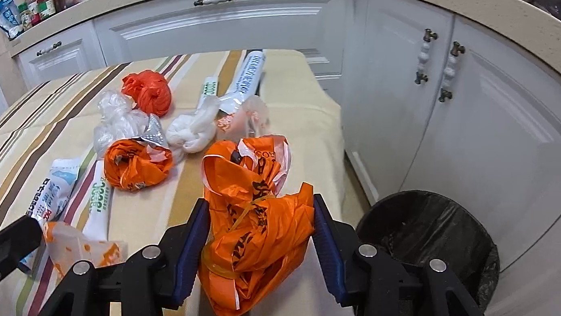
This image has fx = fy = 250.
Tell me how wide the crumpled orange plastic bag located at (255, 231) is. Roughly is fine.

44 mm

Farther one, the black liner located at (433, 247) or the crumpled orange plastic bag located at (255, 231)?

The black liner

